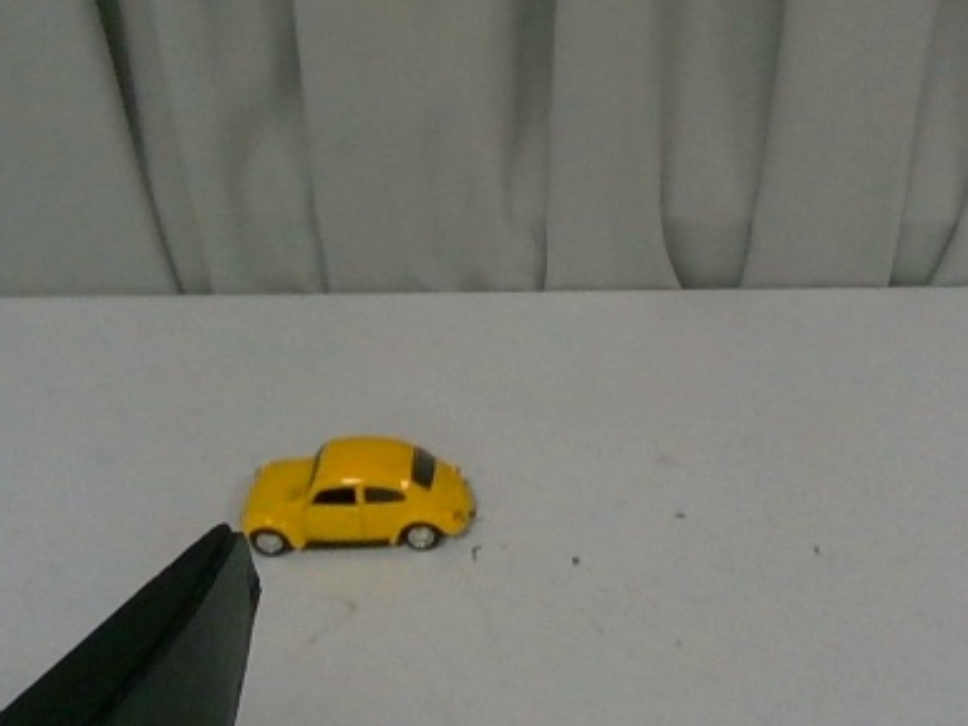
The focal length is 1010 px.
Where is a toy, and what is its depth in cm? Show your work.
Position in the image: (371, 490)
Edges: (249, 498), (471, 491)
Size in pixels = √((471 − 249)² + (498 − 491)²) = 222 px
Actual size ≈ 9.8 cm
Distance from the camera = focal length × actual size / size in pixels = 1010 × 9.8 / 222 = 44.6 cm
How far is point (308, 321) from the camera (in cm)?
67.1
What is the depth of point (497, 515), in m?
0.476
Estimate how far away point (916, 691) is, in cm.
38.5
